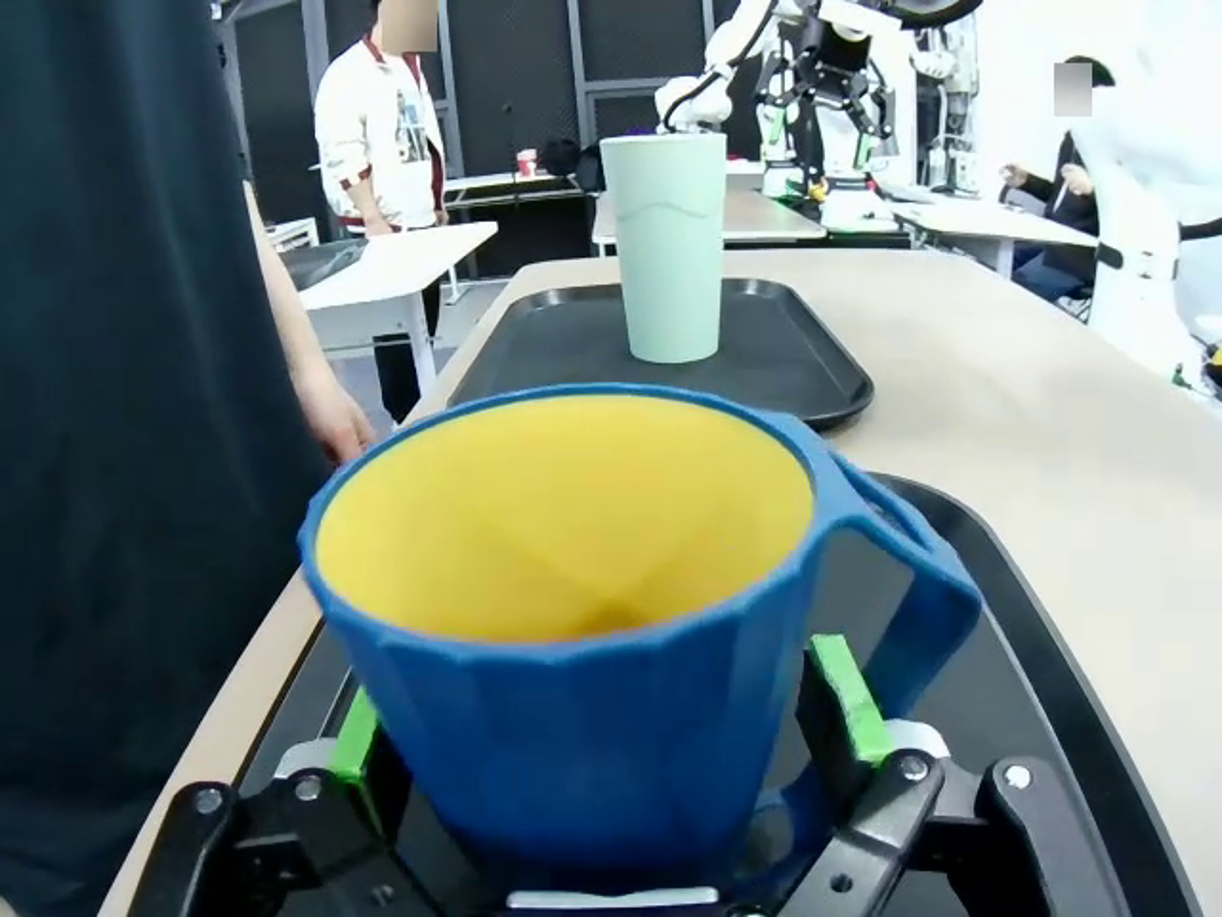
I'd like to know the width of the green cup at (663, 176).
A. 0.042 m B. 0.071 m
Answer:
B
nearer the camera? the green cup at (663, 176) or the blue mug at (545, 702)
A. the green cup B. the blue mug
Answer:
B
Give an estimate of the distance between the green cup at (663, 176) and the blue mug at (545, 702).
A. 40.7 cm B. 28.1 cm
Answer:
A
